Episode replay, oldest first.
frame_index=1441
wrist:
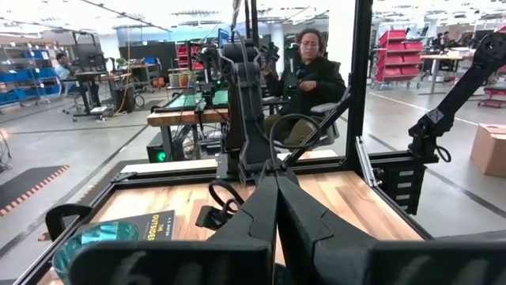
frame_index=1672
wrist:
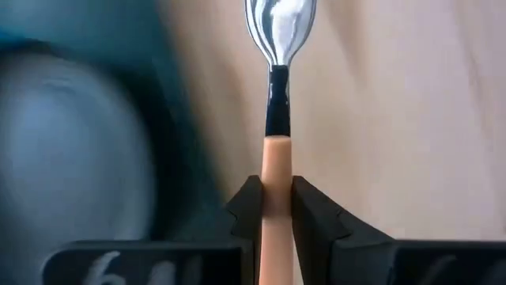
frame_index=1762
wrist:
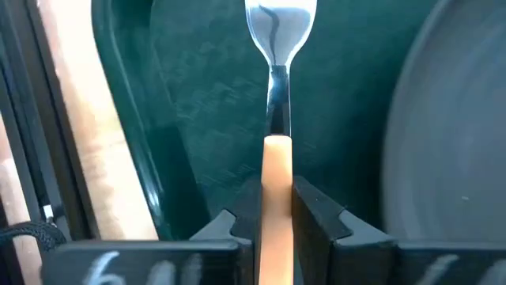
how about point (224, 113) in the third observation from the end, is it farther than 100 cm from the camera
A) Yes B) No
A)

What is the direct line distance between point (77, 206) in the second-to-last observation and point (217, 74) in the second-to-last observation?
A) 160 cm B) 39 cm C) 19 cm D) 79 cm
C)

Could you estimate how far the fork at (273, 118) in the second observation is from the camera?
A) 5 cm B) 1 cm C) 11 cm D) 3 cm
C)

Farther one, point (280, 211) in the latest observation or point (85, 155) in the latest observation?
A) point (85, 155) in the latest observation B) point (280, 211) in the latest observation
A)

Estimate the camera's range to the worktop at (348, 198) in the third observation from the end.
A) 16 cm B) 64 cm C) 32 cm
B)

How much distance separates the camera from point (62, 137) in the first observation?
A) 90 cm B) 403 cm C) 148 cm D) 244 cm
B)

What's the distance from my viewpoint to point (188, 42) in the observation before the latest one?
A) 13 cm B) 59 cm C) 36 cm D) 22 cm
D)

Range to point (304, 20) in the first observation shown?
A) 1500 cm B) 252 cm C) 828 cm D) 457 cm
D)

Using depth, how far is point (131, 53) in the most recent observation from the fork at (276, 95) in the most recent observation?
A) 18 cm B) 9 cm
B)

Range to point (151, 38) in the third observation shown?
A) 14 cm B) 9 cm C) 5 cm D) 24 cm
A)

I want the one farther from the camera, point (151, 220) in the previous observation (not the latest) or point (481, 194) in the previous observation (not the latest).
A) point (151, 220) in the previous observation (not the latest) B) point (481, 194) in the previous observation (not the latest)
A)

